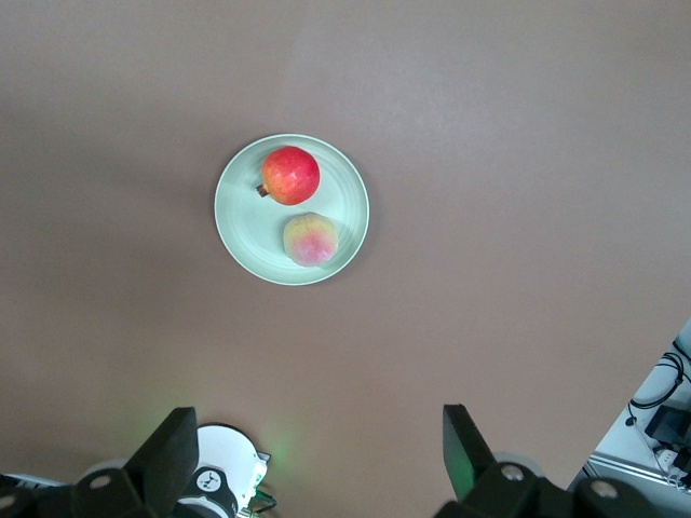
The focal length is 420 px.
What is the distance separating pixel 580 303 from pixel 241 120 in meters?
0.611

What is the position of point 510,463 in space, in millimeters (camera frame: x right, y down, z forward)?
(42, 53, 109)

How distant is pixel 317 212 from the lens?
62.8 cm

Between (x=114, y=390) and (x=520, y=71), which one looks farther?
(x=114, y=390)

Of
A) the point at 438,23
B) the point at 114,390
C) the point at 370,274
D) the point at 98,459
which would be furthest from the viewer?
the point at 98,459

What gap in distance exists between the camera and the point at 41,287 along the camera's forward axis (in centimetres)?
66.8

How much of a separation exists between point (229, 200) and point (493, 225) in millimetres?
402

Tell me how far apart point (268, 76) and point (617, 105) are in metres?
0.492

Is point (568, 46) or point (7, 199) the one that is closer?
point (568, 46)

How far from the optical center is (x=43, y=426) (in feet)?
2.496

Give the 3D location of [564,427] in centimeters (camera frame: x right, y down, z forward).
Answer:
(40.6, 31.5, 77.9)

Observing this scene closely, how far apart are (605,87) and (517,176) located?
0.164 metres

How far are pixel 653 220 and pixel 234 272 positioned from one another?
662 millimetres

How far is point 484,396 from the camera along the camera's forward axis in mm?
752

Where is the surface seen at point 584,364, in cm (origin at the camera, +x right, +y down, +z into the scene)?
(41.8, 18.3, 73.3)

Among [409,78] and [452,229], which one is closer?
[409,78]

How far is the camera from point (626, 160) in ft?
2.014

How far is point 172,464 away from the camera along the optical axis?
12.7cm

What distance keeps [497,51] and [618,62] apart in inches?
6.67

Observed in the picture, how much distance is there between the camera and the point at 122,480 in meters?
0.104

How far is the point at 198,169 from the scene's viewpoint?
24.04 inches

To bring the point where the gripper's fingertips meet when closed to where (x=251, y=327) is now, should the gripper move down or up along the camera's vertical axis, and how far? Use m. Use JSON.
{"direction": "down", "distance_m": 0.052}

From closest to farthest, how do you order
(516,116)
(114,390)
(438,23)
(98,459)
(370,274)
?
(438,23)
(516,116)
(370,274)
(114,390)
(98,459)

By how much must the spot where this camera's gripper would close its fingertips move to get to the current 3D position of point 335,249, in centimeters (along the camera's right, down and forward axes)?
(-0.8, -7.5, 44.0)

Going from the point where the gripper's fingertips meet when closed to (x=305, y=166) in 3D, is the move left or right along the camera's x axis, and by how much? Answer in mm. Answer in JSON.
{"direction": "left", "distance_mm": 46}

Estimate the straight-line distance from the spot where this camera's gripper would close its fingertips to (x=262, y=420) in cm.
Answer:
65.8

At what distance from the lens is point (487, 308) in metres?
0.692
